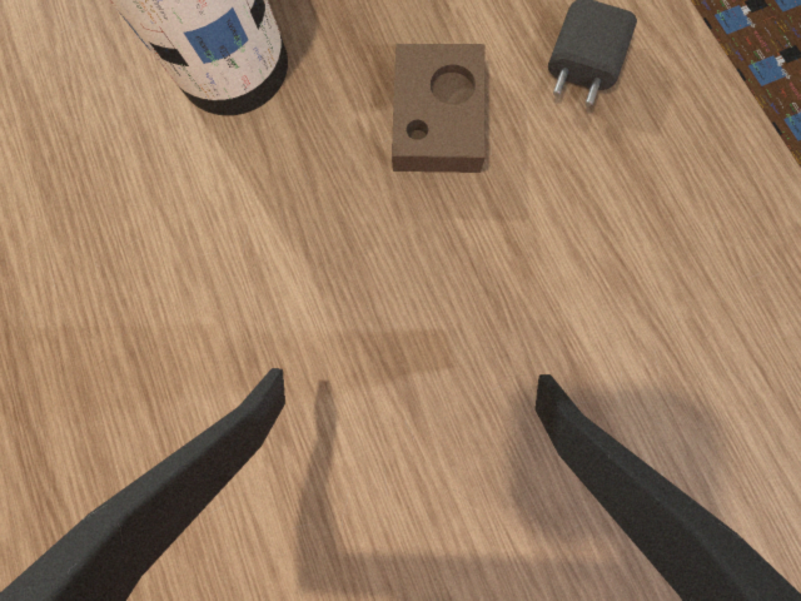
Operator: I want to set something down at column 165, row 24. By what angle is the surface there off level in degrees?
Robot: Approx. 90°
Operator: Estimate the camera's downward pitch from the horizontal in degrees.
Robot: Approx. 79°
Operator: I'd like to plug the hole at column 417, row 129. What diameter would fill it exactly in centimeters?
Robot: Approx. 1.2 cm
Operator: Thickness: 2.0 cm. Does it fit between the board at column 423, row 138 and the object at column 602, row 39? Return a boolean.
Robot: True
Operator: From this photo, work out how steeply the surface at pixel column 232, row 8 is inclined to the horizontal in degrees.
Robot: Approx. 90°
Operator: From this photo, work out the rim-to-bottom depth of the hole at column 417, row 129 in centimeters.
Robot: Approx. 1.0 cm
